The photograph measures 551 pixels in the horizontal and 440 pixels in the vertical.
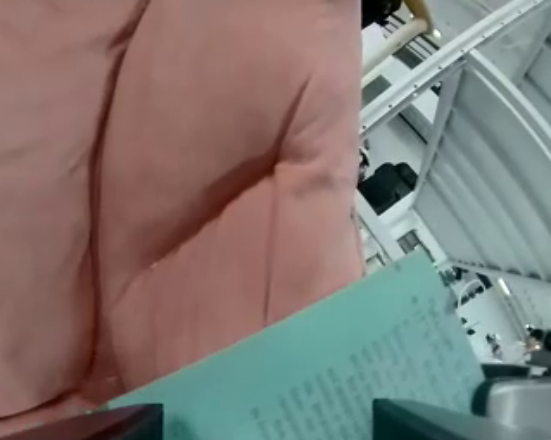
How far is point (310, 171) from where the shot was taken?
0.594 feet

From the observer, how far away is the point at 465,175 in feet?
2.69

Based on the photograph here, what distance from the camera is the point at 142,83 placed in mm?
153

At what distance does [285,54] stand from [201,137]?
3.21 inches

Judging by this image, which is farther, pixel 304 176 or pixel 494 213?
pixel 494 213

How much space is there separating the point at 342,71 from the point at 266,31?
6.6 cm

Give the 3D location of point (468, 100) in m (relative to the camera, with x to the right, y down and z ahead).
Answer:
(0.441, -0.292, 0.521)

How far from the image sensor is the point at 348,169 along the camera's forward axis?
0.667ft

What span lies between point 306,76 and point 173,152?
10.2 centimetres

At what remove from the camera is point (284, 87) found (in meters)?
0.17

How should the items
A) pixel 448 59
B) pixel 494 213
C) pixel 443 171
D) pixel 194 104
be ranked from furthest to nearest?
pixel 443 171, pixel 494 213, pixel 448 59, pixel 194 104

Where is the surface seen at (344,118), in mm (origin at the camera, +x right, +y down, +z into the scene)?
(52, -79, 197)

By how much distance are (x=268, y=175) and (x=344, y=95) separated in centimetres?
8.8

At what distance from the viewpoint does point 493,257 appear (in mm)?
1017

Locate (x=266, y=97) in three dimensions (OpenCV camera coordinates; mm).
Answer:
(-5, -80, 166)

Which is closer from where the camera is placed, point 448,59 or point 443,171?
point 448,59

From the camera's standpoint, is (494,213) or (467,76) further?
(494,213)

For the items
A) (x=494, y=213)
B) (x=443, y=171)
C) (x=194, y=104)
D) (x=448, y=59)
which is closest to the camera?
(x=194, y=104)

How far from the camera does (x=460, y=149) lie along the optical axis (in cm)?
73.0

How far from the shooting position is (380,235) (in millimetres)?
525

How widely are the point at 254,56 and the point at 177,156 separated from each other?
3.16 inches

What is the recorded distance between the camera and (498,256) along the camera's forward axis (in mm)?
939

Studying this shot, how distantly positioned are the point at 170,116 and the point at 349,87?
0.14 metres
